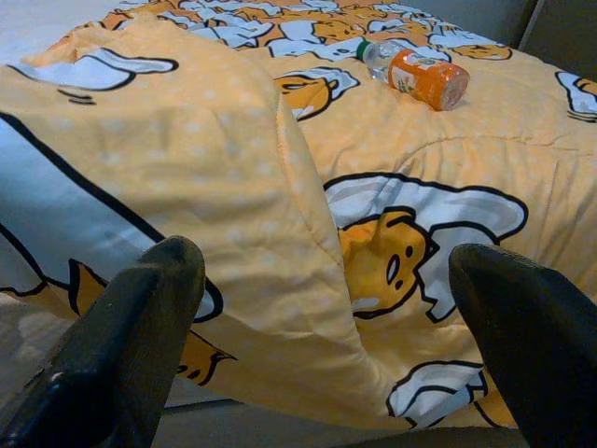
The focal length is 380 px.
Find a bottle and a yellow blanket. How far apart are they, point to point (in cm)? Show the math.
Bottle: pixel (436, 81), depth ≈ 46.4 cm
Yellow blanket: pixel (145, 131), depth ≈ 25.7 cm
Difference in the image plane ≈ 29.5 cm
Depth difference = 46.4 - 25.7 = 20.7 cm
Straight-line distance = √(difference in the image plane² + depth difference²) = √(29.5² + 20.7²) = 36.0 cm
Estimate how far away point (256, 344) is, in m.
0.302
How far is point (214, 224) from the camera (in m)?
0.264
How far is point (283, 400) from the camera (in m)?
0.372
